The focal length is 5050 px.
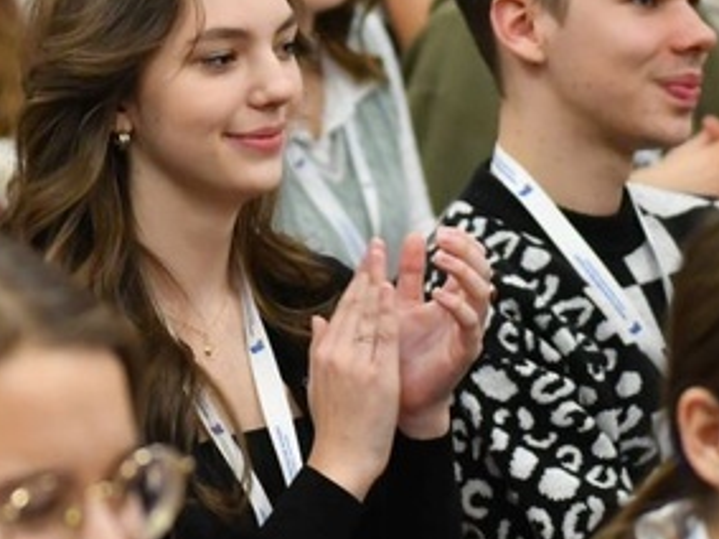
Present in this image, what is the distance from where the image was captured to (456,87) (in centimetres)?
779

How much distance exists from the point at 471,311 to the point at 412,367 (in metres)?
0.10

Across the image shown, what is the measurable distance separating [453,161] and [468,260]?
2.57 metres

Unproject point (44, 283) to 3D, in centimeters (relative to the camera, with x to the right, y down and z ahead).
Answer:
(-22, 1, 348)

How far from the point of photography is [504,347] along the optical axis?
5678 millimetres

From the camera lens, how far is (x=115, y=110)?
541cm

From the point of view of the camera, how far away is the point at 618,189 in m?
6.08

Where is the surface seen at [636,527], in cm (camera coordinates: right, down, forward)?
(22, 21, 408)

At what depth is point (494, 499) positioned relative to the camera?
5.65 metres

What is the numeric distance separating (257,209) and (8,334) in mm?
2278

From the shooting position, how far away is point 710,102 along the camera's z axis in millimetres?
7963

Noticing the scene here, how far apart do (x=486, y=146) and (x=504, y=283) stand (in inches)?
80.5

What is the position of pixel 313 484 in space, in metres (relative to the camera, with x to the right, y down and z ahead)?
(-0.05, 0.22, 5.07)

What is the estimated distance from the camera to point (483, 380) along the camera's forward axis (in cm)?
565

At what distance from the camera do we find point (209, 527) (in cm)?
509

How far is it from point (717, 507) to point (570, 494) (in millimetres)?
1518

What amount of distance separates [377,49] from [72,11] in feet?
9.76

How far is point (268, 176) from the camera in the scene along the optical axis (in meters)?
5.41
